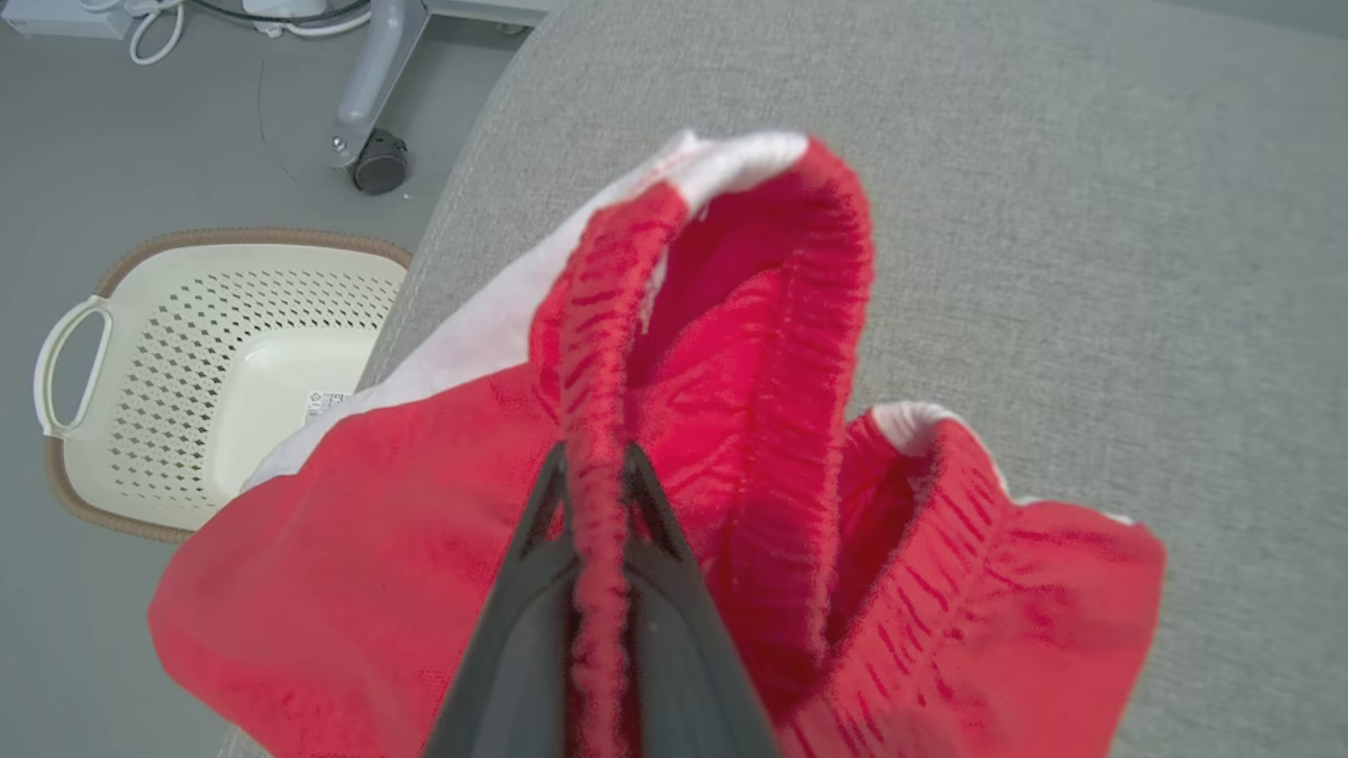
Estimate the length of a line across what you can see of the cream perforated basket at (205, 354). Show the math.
Physical size ≈ 27.9 cm
Edge pixels: (54, 490), (338, 235)
Size in pixels = √((338 − 54)² + (490 − 235)²) = 382 px
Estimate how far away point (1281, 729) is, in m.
0.143
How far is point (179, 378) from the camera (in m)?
0.578
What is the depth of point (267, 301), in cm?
58.5
